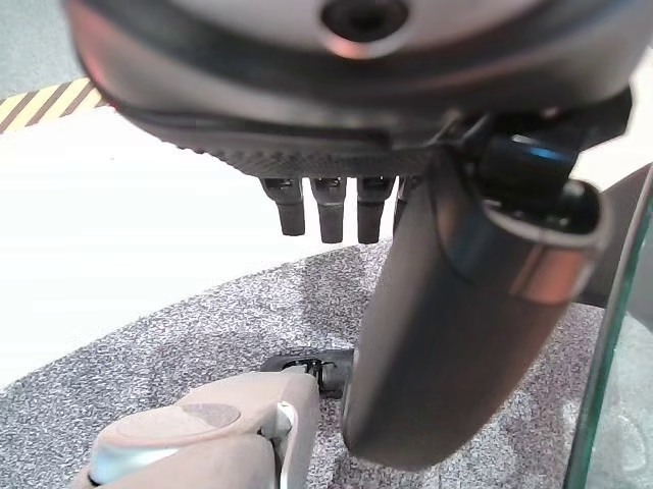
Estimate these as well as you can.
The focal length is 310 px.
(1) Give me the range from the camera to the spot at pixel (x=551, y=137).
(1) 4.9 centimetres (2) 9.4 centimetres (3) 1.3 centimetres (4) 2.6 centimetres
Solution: (1) 4.9 centimetres
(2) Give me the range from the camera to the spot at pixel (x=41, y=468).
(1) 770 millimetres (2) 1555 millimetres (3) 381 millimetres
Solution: (3) 381 millimetres
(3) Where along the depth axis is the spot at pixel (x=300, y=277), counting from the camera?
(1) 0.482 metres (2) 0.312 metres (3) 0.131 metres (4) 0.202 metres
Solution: (1) 0.482 metres
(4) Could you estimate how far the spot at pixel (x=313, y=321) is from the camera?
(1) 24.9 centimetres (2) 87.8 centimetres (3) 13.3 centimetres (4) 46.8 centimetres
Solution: (4) 46.8 centimetres
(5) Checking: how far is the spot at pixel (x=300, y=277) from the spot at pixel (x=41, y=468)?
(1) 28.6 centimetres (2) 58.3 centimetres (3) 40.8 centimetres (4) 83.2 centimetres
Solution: (3) 40.8 centimetres
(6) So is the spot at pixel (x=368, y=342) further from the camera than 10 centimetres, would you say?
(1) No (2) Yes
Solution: (1) No
